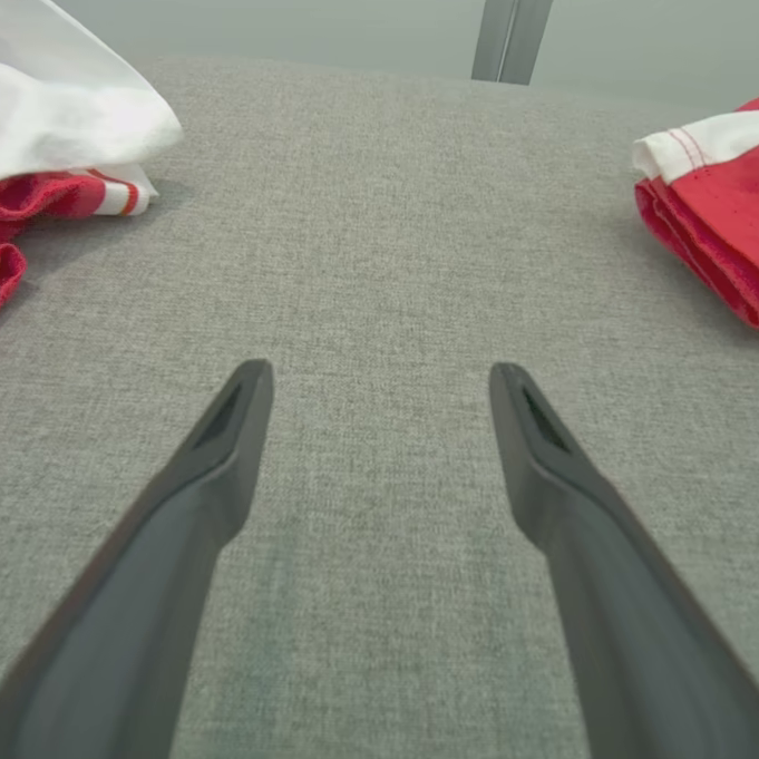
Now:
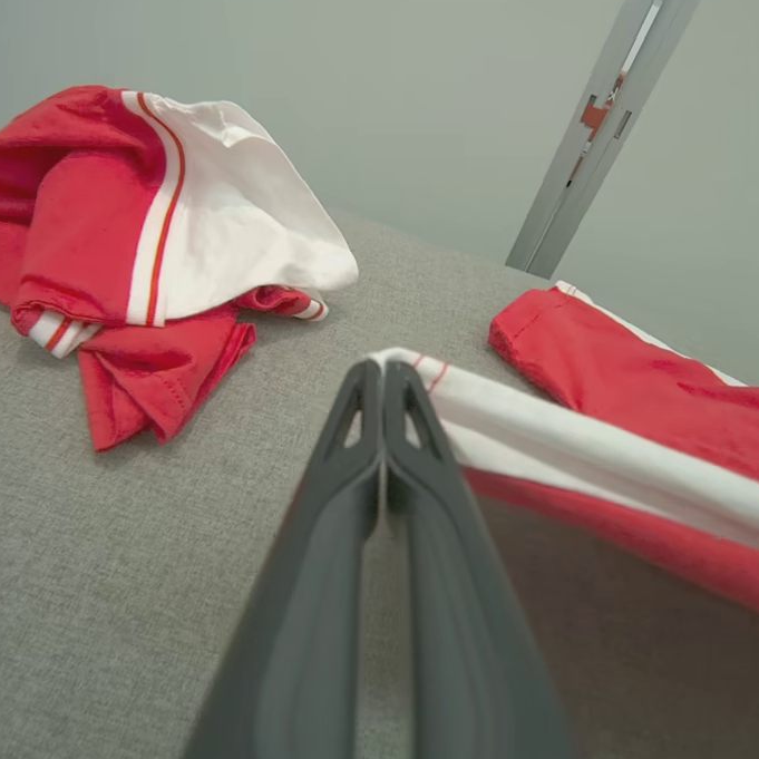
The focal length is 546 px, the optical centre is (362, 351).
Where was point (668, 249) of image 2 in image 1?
[667, 15]
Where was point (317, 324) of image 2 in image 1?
[144, 218]
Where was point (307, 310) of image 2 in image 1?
[108, 200]
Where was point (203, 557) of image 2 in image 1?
out of view
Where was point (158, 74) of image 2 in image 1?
out of view
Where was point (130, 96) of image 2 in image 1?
out of view
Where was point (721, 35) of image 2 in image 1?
out of view
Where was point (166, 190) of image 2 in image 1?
out of view
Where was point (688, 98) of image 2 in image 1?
out of view
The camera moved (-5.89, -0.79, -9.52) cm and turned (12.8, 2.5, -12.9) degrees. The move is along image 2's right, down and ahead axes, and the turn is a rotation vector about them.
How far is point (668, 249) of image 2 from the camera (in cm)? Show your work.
Match in image 1: (667, 15)
Lens distortion: too large to triangulate
Depth ≈ 75.1 cm
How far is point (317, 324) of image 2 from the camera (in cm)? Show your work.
Match in image 1: (144, 218)
Lens distortion: small
With the camera's turn undone = (144, 218) rotated by (-12.8, -2.5, 12.9) degrees = (146, 294)
Disparity in x = 146 - 317 = -171 px
Pixels from centre = 146 - 362 = -216 px
Depth = (focal length × move right - pixels from centre × move ahead) / disparity = (546 × (-5.89) - (-216) × (-9.52)) / (-171) = (-3215.94 - 2056.32) / (-171) = -5272.26 / (-171) = 30.8 cm
